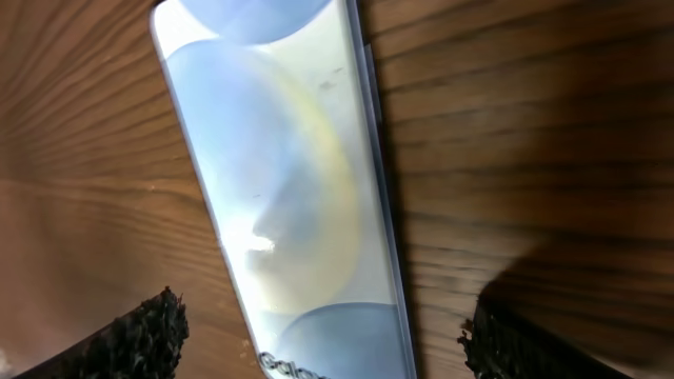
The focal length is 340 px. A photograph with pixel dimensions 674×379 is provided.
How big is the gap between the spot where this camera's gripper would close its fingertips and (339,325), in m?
0.027

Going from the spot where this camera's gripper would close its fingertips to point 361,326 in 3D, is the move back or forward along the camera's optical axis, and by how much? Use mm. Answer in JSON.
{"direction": "forward", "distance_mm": 18}

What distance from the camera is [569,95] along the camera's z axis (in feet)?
0.230

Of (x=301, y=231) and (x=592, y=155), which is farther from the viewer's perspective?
(x=301, y=231)

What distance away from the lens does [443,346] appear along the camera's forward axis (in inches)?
4.31

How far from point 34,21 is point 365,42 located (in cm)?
17.7

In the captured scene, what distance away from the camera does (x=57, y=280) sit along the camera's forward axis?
0.973ft

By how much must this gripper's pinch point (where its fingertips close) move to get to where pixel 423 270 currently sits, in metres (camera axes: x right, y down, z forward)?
(0.027, -0.010, 0.008)

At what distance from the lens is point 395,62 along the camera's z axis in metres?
0.085

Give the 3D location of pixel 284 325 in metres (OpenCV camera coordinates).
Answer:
(-0.019, 0.054, 0.134)

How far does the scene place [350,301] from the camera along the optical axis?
0.365 ft

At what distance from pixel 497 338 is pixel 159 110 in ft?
0.470

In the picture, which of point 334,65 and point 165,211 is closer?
point 334,65

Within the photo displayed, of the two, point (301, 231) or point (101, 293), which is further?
point (101, 293)

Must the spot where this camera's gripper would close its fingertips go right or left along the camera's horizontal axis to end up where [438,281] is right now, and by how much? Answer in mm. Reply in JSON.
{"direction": "right", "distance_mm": 32}

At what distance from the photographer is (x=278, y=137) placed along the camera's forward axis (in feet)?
0.335

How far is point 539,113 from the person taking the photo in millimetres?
74

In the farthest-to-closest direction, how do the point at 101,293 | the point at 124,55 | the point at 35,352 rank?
the point at 35,352
the point at 101,293
the point at 124,55

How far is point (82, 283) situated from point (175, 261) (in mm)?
149

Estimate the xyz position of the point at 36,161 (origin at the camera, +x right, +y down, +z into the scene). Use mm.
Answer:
(-198, -18, 225)

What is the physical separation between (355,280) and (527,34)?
3.08 inches

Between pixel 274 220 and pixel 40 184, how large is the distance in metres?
0.219

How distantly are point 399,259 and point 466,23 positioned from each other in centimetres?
6.6

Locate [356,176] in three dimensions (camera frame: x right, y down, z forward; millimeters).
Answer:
(6, -3, 92)

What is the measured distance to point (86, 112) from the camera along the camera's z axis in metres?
0.170

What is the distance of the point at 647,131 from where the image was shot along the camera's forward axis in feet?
0.216

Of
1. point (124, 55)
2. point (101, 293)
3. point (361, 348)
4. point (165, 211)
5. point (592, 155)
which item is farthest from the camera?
point (101, 293)
